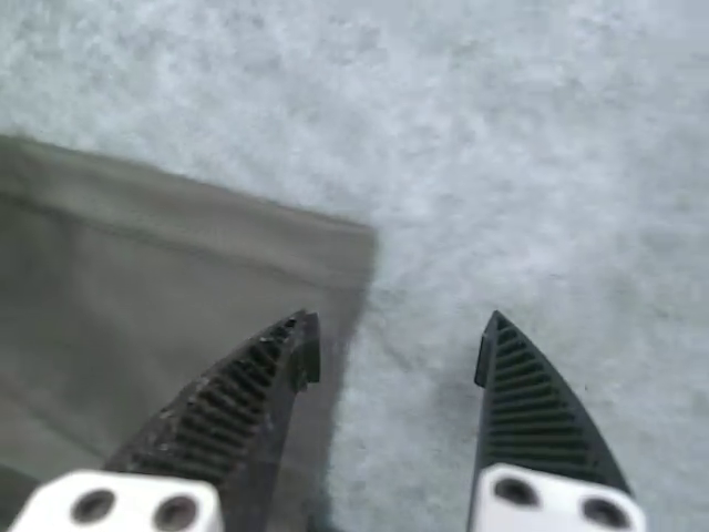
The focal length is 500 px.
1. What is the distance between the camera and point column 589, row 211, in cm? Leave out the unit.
13.9
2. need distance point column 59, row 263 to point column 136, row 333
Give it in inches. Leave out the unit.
1.1
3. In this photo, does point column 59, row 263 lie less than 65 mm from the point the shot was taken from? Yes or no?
No.
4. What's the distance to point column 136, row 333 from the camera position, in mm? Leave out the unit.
148
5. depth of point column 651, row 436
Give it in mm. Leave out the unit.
155
